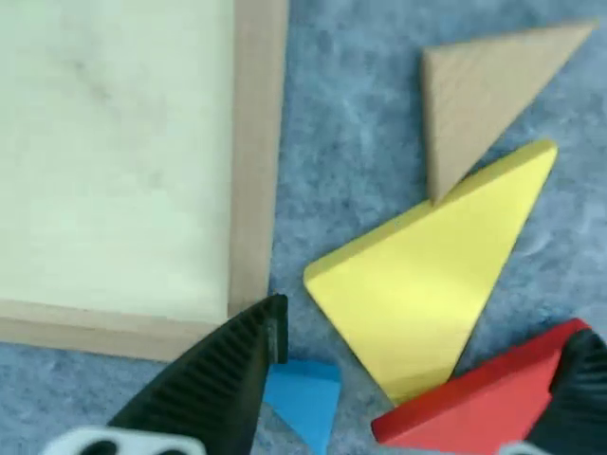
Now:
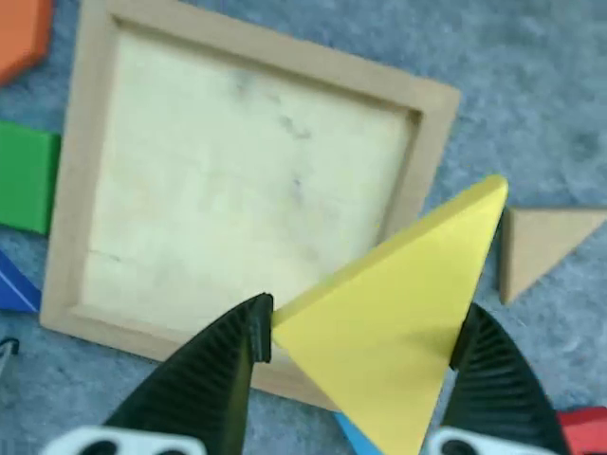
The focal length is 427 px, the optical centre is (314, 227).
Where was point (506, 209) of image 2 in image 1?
[420, 50]
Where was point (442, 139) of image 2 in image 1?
out of view
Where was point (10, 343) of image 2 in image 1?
out of view
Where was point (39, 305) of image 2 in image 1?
out of view
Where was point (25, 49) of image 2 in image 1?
out of view
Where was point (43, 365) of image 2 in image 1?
out of view
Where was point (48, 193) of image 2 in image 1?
out of view
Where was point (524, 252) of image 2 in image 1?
[452, 120]
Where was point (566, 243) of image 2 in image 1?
[520, 93]
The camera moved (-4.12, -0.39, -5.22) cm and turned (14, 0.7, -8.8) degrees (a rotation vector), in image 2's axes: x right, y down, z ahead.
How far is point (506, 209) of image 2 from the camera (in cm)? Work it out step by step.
Same point in image 1: (420, 50)
Lens distortion: small
Without the rotation = (420, 50) rotated by (-14, -0.7, 8.8) degrees = (425, 179)
Shift in x = 425 - 506 = -81 px
Pixels from centre = 425 - 314 = 111 px
Depth = (focal length * move right - pixels from centre * move ahead) / shift = (427 * (-4.12) - 111 * (-5.22)) / (-81) = (-1759.24 - (-579.42)) / (-81) = -1179.82 / (-81) = 14.6 cm
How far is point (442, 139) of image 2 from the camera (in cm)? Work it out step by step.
Same point in image 1: out of view, so can't triangulate
Depth: about 13.8 cm
